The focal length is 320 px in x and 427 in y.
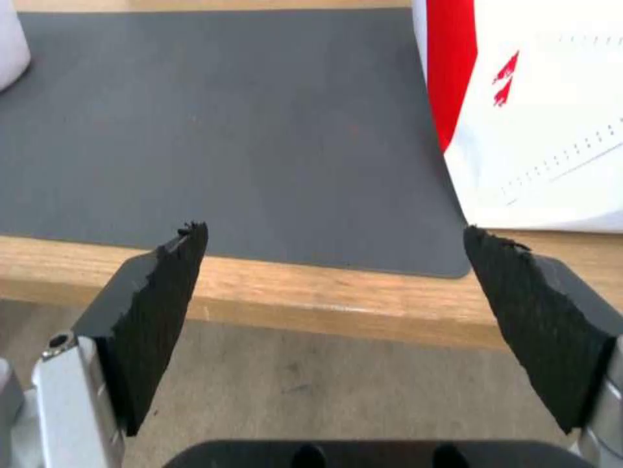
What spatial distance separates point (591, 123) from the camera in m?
0.168

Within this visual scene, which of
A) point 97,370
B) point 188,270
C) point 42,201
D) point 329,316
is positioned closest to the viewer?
point 97,370

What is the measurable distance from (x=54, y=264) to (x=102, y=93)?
0.191 meters

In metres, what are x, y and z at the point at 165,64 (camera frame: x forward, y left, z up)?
(0.375, 0.176, 0.154)

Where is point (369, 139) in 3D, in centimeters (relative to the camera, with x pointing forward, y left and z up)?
(27.3, -5.0, 6.2)

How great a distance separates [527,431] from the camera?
2.482ft

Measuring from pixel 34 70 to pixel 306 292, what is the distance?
1.397ft

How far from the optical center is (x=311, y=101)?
312 mm

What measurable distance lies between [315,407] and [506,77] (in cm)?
75.3

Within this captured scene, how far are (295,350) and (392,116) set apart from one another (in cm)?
69.8

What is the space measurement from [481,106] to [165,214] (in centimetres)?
22.0

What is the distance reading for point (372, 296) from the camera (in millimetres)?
190

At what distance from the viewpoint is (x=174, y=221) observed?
0.233 m

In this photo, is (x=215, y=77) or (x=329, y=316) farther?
(x=215, y=77)

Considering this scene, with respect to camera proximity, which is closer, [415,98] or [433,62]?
[433,62]

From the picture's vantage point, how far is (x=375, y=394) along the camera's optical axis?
80.8cm

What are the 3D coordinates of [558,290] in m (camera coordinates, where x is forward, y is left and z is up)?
(0.082, -0.065, -0.011)

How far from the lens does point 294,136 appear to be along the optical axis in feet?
0.924

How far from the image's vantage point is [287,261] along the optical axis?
0.205m

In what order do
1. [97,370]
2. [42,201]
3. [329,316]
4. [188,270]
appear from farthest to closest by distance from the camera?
[42,201] → [329,316] → [188,270] → [97,370]

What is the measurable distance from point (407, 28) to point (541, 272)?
14.81 inches

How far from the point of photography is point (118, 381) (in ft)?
0.238
